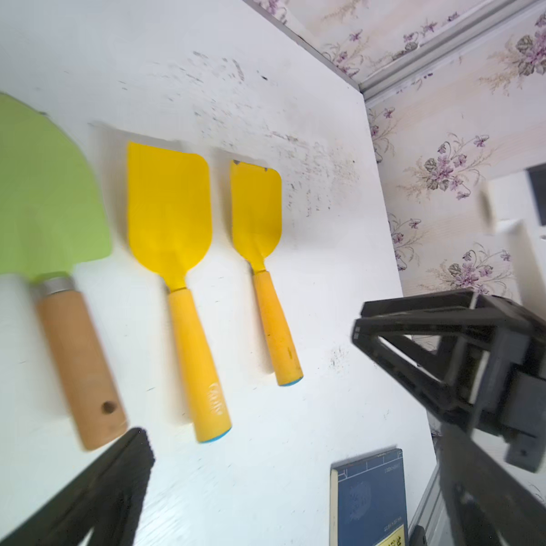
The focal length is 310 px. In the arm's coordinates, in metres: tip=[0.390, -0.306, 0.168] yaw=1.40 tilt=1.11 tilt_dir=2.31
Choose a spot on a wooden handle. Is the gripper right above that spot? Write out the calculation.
Wooden handle: pixel (80, 364)
Spot straight below the gripper: (128, 413)
Offset right in the picture ≈ -0.025 m
Offset up in the picture ≈ 0.025 m
Picture right, in the arm's axes = (cos(yaw), sin(yaw)) = (cos(1.40), sin(1.40)) = (0.170, 0.985)
Picture up, in the arm's axes = (-sin(yaw), cos(yaw)) = (-0.985, 0.170)
Move = offset right · picture right + offset up · picture up = -0.025 · (0.170, 0.985) + 0.025 · (-0.985, 0.170) = (-0.029, -0.020) m
Target = tip + move = (0.390, -0.306) + (-0.029, -0.020) = (0.361, -0.326) m
Length of the move = √((-0.029)² + (-0.020)²) = 0.035 m
Lined up (within 0.02 m)? 0.035 ≥ 0.02, so no
